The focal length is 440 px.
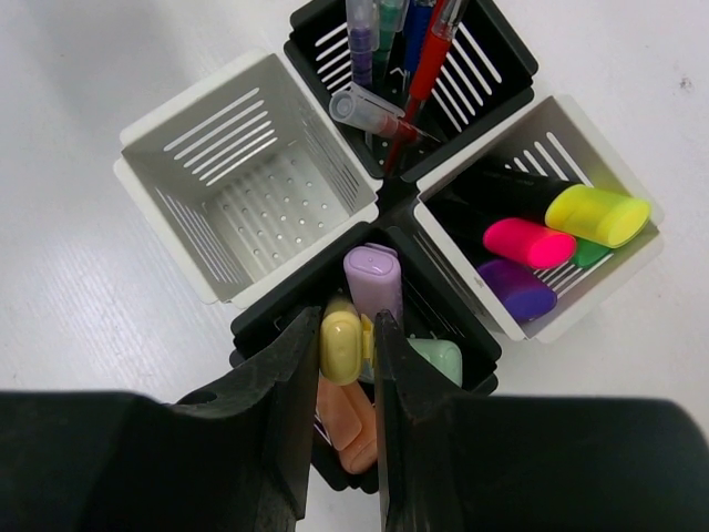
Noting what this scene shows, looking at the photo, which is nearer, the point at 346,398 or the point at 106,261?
the point at 346,398

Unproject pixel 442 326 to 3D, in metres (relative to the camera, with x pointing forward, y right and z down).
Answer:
(0.188, 0.034, 0.027)

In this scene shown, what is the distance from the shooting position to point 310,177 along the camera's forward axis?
277mm

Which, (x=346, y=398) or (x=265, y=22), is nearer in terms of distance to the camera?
(x=346, y=398)

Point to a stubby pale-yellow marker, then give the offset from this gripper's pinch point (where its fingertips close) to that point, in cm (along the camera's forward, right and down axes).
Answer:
(340, 345), offset (-0.8, -0.2, 0.8)

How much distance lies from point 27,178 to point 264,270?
16.0 cm

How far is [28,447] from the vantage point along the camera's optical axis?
0.032 metres

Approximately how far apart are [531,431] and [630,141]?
32.7 centimetres

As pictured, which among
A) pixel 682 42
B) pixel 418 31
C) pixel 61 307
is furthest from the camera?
pixel 682 42

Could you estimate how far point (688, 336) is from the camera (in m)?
0.288

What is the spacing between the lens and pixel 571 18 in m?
0.298

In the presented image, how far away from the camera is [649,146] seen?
11.63 inches

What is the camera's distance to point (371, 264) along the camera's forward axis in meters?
0.163

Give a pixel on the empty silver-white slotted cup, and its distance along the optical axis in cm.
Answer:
(238, 123), 20.9 cm

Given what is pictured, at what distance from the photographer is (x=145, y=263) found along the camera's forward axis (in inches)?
10.64

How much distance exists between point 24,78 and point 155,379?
0.208 metres

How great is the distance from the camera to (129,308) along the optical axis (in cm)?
26.8

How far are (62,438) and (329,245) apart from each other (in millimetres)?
142

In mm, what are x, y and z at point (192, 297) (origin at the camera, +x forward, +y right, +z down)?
(271, -107, 22)
